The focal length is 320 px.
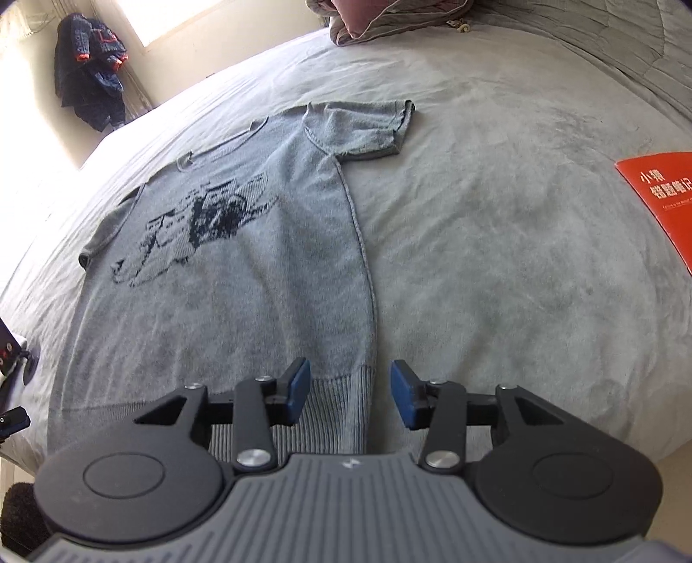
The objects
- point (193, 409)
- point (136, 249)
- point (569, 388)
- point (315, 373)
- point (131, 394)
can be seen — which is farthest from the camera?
point (136, 249)

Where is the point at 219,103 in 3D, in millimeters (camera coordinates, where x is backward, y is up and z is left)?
(-756, 525, 368)

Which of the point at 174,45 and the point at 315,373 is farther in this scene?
the point at 174,45

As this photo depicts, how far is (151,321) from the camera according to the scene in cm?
28.3

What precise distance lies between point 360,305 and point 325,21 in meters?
2.39

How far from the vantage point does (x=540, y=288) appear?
184mm

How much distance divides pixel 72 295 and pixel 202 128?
1.563 feet

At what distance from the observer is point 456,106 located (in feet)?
1.16

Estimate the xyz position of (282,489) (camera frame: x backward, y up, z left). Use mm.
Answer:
(-49, -36, 12)

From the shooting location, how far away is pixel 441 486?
4.9 cm

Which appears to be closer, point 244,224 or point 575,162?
point 575,162

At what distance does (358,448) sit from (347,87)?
552 mm

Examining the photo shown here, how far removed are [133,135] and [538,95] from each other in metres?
1.44

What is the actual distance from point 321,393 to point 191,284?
0.606 feet

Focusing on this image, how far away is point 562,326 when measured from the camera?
16.4cm

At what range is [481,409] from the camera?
3.17 inches

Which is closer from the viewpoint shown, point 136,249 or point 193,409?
point 193,409

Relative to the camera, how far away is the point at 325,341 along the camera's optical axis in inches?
8.31

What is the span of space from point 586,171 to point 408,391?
279 millimetres

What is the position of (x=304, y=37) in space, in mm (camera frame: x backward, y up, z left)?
(-1117, 1122, 199)

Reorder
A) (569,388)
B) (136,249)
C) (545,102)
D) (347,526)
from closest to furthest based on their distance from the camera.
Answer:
(347,526) < (569,388) < (545,102) < (136,249)

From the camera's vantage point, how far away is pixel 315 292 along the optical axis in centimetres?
23.6

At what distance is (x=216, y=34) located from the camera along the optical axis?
175.2 cm
